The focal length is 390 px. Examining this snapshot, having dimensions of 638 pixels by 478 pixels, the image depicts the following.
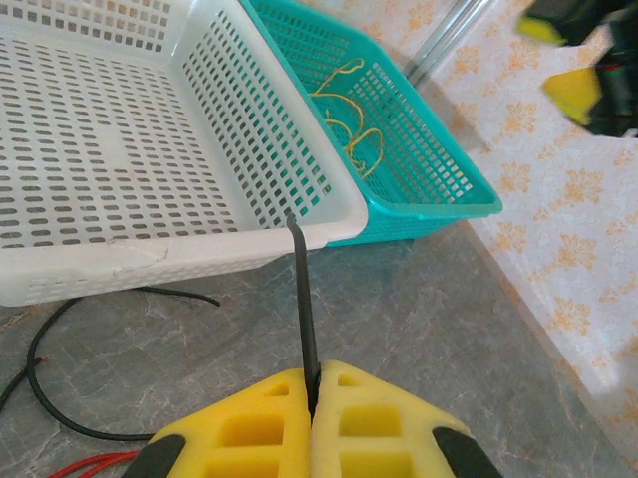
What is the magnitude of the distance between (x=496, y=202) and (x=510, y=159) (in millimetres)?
199

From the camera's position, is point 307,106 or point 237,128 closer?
point 307,106

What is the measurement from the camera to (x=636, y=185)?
0.51 m

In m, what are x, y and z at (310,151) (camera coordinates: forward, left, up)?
(0.326, 0.003, 0.073)

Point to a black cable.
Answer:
(303, 299)

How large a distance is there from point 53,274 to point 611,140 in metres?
0.65

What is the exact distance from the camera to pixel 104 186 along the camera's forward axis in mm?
303

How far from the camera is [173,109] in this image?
40.5 centimetres

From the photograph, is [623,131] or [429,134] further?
[429,134]

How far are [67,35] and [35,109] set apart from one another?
0.11 m

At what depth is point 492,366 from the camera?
451 millimetres

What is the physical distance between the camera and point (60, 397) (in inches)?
8.49

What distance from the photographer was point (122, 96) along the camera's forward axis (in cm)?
37.5

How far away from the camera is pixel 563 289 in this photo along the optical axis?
0.58m

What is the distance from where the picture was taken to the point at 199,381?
262mm

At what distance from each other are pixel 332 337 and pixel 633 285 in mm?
444

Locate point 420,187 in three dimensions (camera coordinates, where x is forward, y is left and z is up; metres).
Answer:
(0.540, -0.146, 0.072)

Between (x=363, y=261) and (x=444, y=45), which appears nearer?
(x=363, y=261)
